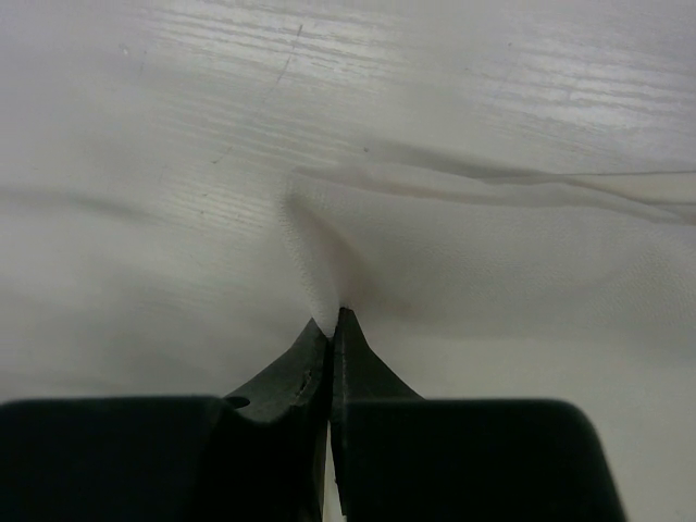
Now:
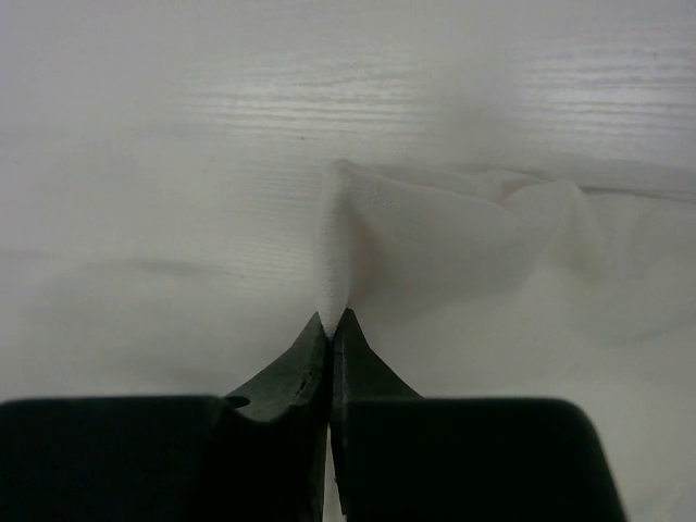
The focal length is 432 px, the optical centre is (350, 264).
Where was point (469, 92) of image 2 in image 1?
[602, 144]
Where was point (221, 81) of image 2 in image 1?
[266, 49]
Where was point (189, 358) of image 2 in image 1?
[156, 381]
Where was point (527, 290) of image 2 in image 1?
[603, 380]
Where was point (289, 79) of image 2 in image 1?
[368, 71]
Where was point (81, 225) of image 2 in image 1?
[18, 198]
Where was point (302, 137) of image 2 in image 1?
[368, 151]
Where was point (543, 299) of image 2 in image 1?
[617, 391]
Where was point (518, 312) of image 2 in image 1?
[584, 399]
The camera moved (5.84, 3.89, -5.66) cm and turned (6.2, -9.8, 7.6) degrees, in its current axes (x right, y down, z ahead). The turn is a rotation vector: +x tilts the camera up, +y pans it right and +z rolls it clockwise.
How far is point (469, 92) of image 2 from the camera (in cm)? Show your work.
Match in image 1: (602, 144)
Lens distortion: small
Corrected for the turn = (602, 144) rotated by (-6.2, 9.8, -7.6) degrees = (685, 142)
Shift in x = 685 - 469 = 216 px
Pixels from centre = 685 - 350 = 335 px
Depth = (focal length * move right - pixels from centre * move ahead) / shift = (432 * 5.84 - 335 * (-5.66)) / 216 = (2522.88 - (-1896.1)) / 216 = 4418.98 / 216 = 20.5 cm
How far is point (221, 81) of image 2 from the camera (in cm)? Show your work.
Match in image 1: (266, 49)
Lens distortion: small
Corrected for the turn = (266, 49) rotated by (-6.2, 9.8, -7.6) degrees = (320, 116)
Shift in x = 320 - 221 = 99 px
Pixels from centre = 320 - 350 = -30 px
Depth = (focal length * move right - pixels from centre * move ahead) / shift = (432 * 5.84 - (-30) * (-5.66)) / 99 = (2522.88 - 169.8) / 99 = 2353.08 / 99 = 23.8 cm
